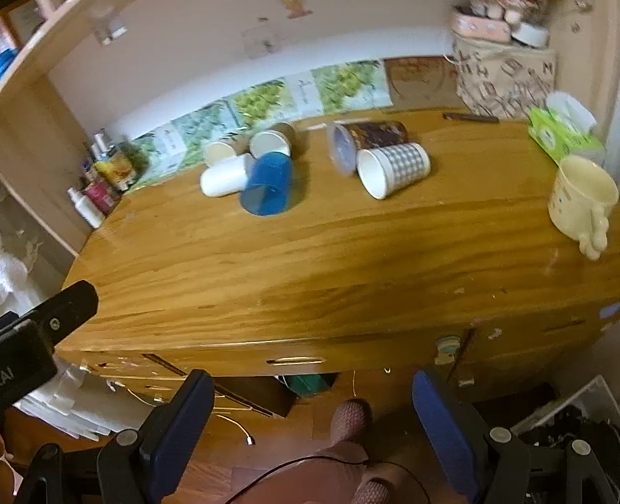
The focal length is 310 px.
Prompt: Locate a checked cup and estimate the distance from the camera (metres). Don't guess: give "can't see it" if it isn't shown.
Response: (392,167), 0.390 m

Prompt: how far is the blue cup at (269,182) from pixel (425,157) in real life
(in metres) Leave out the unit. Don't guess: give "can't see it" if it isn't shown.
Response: 0.228

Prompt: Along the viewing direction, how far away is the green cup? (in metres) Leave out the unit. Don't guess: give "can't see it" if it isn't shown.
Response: can't see it

